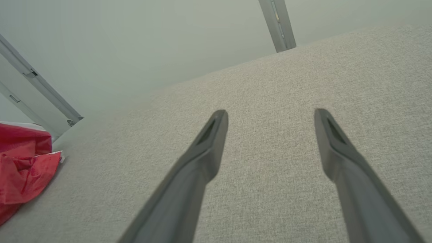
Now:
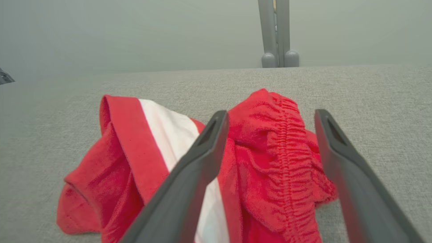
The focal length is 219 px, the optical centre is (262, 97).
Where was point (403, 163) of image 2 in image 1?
[362, 67]
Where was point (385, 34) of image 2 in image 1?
[369, 15]
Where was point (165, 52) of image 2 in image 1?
[202, 72]
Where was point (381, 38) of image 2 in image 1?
[366, 19]
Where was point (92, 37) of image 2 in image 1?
[147, 72]
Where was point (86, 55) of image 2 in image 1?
[143, 88]
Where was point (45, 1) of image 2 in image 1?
[112, 53]
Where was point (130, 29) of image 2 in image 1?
[174, 60]
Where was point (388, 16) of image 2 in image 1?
[366, 1]
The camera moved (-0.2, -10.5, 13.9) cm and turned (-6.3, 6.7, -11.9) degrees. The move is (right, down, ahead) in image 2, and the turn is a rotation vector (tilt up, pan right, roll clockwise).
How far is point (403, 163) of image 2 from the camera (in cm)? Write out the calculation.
Match in image 1: (362, 67)
Lens distortion: small
Corrected for the turn = (362, 67) rotated by (6.3, -6.7, 11.9) degrees = (340, 62)
Disparity in y = 62 - 163 = -101 px
Pixels from centre = 62 - 97 = -35 px
Depth = (focal length * move down - pixels from centre * move ahead) / disparity = (219 * (-10.5) - (-35) * 13.9) / (-101) = (-2299.5 - (-486.5)) / (-101) = -1813 / (-101) = 18.0 cm
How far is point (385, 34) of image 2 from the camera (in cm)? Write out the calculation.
Match in image 1: (369, 15)
Lens distortion: small
Corrected for the turn = (369, 15) rotated by (6.3, -6.7, 11.9) degrees = (359, 13)
Disparity in x = 359 - 385 = -26 px
Pixels from centre = 359 - 262 = 97 px
Depth = (focal length * move right - pixels from centre * move ahead) / disparity = (219 * (-0.2) - 97 * 13.9) / (-26) = (-43.8 - 1348.3) / (-26) = -1392.1 / (-26) = 53.5 cm
